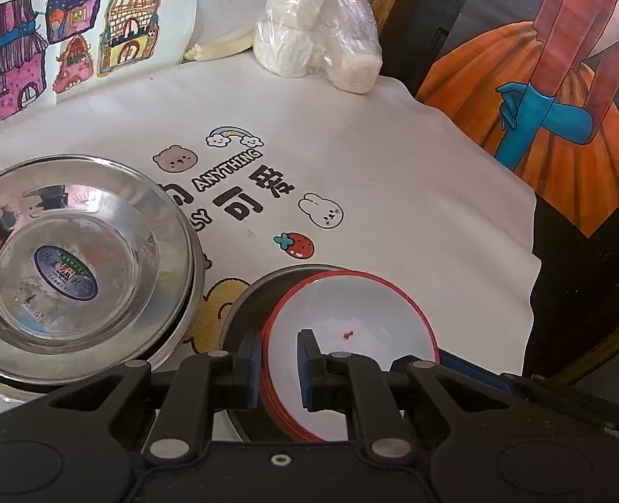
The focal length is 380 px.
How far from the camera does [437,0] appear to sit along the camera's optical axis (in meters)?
0.69

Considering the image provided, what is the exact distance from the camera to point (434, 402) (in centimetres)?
7.5

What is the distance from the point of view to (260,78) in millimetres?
462

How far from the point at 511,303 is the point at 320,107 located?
327 millimetres

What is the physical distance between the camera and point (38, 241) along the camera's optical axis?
191 millimetres

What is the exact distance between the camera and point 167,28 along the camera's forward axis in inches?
14.10

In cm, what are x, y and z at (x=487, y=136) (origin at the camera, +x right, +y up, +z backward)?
(43.7, 27.8, -82.4)

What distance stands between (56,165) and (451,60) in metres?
0.84

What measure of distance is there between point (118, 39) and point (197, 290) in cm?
29.5

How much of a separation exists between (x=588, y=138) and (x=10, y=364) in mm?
1029

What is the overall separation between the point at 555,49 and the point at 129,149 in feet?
2.82

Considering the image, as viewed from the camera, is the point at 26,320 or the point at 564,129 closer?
the point at 26,320

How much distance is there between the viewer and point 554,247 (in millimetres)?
878

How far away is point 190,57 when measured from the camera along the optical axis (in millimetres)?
417

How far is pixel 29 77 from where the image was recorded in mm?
242

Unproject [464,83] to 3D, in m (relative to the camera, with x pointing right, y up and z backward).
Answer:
(0.373, 0.392, -0.779)

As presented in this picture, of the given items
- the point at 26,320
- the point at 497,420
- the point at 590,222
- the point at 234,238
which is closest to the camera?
the point at 497,420

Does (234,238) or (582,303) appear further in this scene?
(582,303)

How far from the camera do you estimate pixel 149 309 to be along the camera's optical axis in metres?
0.18

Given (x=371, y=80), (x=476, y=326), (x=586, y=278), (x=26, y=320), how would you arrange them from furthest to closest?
1. (x=586, y=278)
2. (x=371, y=80)
3. (x=476, y=326)
4. (x=26, y=320)

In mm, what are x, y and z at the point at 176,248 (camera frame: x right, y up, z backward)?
(-76, 2, -209)

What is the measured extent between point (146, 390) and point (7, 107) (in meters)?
0.32

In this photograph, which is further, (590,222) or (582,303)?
(582,303)
